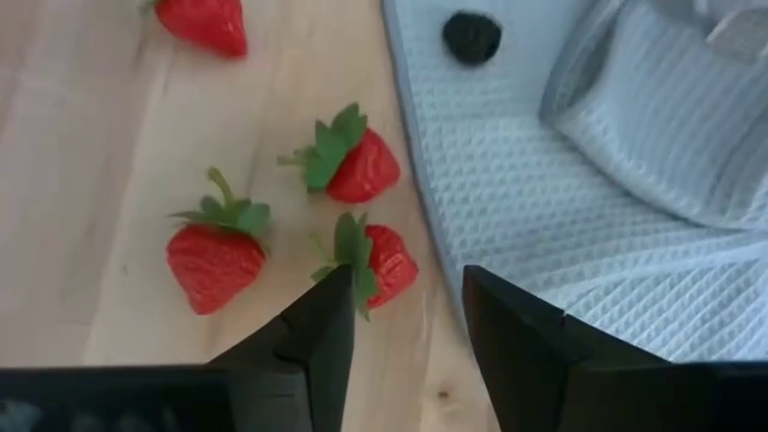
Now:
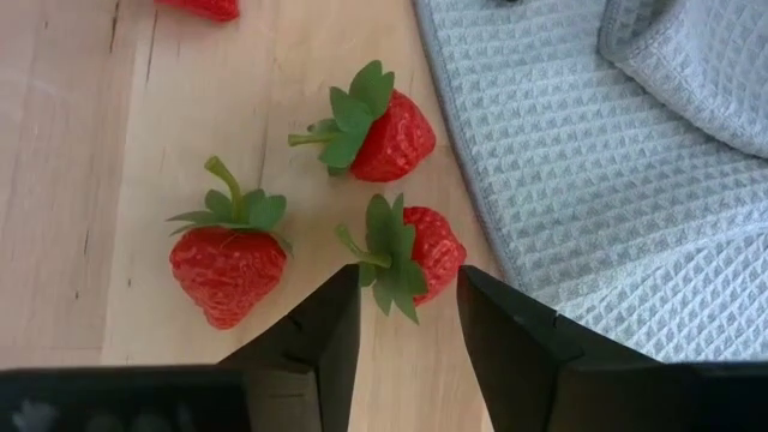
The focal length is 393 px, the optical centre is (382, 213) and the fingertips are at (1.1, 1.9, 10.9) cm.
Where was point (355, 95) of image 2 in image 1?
[335, 129]
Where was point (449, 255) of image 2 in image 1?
[400, 266]
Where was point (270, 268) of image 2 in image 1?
[251, 264]
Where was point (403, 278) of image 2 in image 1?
[360, 283]
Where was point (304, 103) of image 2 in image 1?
[292, 132]
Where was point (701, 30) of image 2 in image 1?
[620, 106]
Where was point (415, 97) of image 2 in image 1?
[386, 136]
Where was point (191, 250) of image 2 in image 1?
[185, 241]
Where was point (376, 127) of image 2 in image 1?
[350, 157]
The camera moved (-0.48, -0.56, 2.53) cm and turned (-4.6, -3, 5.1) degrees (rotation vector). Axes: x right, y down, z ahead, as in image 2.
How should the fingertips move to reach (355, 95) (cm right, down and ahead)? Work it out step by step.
Same point in image 1: (335, 129)
Lens distortion: small
Corrected for the turn = (335, 129) rotated by (4.6, 3, -5.1) degrees = (346, 100)
Shift in x = 346 - 355 = -9 px, too small to triangulate
Estimated depth: about 12.1 cm
Right of the camera = (x - centre x) * depth / focal length = (355 - 382) * 12.1 / 393 = -0.8 cm
Down from the camera = (y - centre y) * depth / focal length = (95 - 213) * 12.1 / 393 = -3.6 cm
From the fingertips = (right, down, depth) - fingertips = (-0.8, -3.6, 12.1) - (1.1, 1.9, 10.9) = (-1.9, -5.5, 1.2) cm
Would the fingertips close on that exact spot? no
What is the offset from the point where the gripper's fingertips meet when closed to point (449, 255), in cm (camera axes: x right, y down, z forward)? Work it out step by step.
Same point in image 1: (400, 266)
Lens distortion: small
Corrected for the turn = (400, 266) rotated by (4.6, 3, -5.1) degrees = (424, 232)
Shift in x = 424 - 449 = -25 px
Pixels from centre = 424 - 382 = 42 px
Depth = (focal length * move right - pixels from centre * move ahead) / shift = (393 * (-0.48) - 42 * 2.53) / (-25) = (-188.64 - 106.26) / (-25) = -294.9 / (-25) = 11.8 cm
Right of the camera = (x - centre x) * depth / focal length = (449 - 382) * 11.8 / 393 = 2.0 cm
Down from the camera = (y - centre y) * depth / focal length = (255 - 213) * 11.8 / 393 = 1.3 cm
From the fingertips = (right, down, depth) - fingertips = (2.0, 1.3, 11.8) - (1.1, 1.9, 10.9) = (0.9, -0.6, 0.9) cm
Would the fingertips close on that exact spot? maybe
